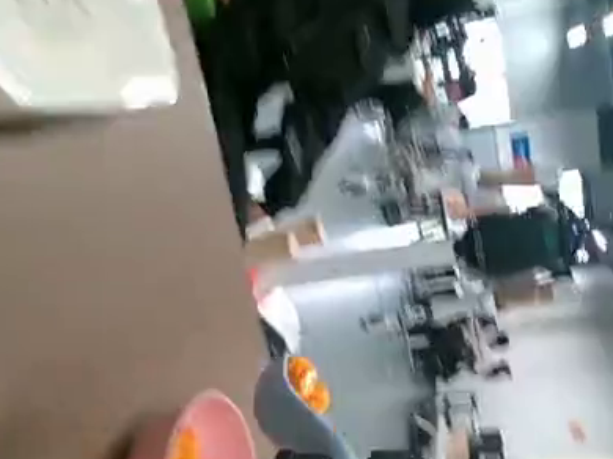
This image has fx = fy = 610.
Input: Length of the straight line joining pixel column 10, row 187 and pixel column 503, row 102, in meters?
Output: 6.47
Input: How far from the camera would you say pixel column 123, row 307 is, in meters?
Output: 0.48
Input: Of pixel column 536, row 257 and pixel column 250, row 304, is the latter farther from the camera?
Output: nope
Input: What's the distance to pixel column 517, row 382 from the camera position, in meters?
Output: 6.34
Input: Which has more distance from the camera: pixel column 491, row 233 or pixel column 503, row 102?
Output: pixel column 503, row 102
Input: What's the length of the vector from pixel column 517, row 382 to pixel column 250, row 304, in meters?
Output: 6.31
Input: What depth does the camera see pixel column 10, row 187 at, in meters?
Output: 0.40
